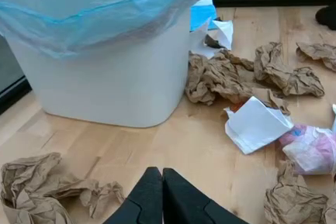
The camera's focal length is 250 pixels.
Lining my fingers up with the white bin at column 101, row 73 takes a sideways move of 52 mm to the left.
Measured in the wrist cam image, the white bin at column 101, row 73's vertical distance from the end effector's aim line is 29 mm up.
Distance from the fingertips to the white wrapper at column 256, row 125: 170 mm.
